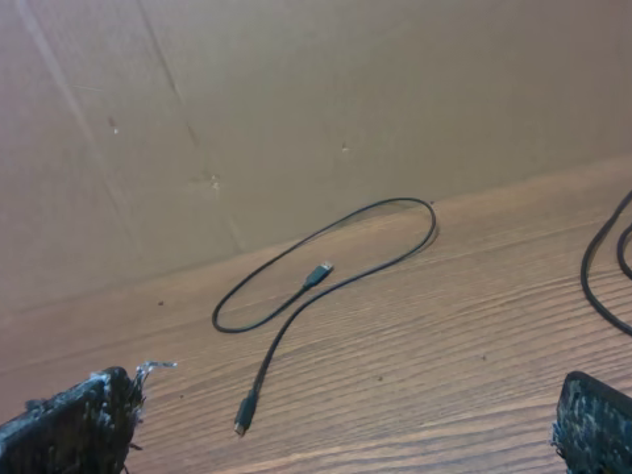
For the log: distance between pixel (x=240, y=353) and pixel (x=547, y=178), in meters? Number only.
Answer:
0.471
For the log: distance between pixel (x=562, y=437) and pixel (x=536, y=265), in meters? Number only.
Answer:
0.366
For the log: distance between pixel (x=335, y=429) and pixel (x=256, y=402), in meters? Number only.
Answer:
0.084
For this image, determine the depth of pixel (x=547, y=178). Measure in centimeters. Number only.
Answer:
57.7
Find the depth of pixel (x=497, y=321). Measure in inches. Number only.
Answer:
14.2
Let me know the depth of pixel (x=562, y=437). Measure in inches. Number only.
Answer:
3.5
